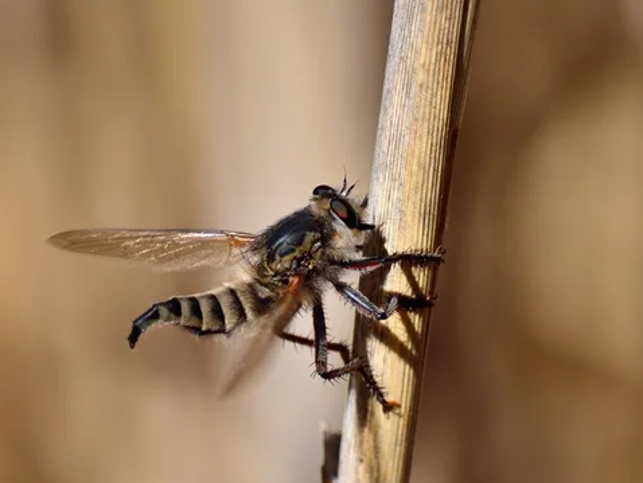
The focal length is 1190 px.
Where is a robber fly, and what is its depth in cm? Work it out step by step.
Location: (264, 279)
Endpoints: (49, 241), (431, 303)
Size in pixels = √((431 − 49)² + (303 − 241)²) = 387 px
True size ≈ 2.9 cm
Distance = focal length × true size ÷ size in pixels = 1190 × 2.9 ÷ 387 = 8.9 cm
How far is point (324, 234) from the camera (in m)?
0.087
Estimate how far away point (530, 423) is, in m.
0.116
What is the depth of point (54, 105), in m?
0.118
